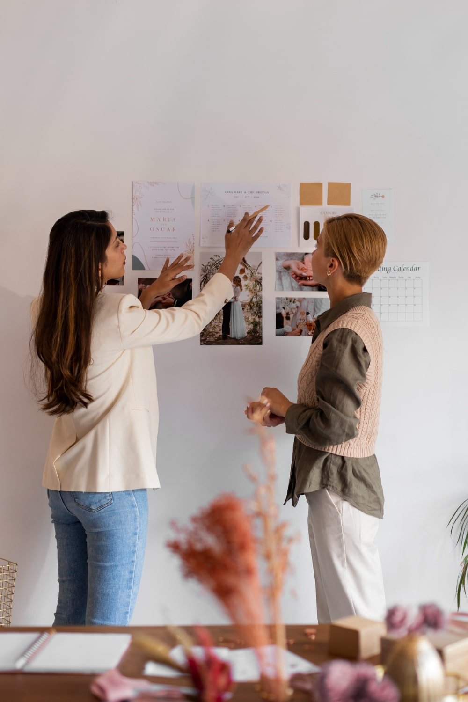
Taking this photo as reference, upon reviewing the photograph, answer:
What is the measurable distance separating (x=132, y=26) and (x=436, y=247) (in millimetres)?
1524

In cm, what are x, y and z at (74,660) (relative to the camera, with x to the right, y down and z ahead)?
(-28, 53, 104)

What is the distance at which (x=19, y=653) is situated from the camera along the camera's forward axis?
108cm

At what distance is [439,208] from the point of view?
248cm

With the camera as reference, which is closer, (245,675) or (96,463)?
(245,675)

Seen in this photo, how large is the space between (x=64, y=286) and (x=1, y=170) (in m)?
0.91

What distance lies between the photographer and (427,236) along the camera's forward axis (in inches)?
97.4

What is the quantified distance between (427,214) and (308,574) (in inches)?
60.3

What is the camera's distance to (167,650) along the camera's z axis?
99cm

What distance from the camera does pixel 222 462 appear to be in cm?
244

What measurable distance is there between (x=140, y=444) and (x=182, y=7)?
176 cm

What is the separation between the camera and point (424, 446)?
246cm

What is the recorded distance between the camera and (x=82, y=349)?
183cm

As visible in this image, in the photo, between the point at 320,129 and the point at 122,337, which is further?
the point at 320,129

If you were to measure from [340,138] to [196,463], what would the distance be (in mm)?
1441

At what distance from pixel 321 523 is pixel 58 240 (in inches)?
47.6

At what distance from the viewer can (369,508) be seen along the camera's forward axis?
1.85 metres

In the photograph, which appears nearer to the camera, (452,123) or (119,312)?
(119,312)

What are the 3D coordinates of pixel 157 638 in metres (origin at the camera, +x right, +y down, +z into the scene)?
(-0.14, 0.54, 1.13)

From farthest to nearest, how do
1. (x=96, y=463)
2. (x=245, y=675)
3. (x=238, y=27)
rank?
(x=238, y=27)
(x=96, y=463)
(x=245, y=675)

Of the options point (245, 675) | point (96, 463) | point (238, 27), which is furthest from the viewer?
point (238, 27)

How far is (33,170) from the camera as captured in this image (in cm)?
246

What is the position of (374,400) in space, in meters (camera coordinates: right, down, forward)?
(0.44, 0.15, 1.89)
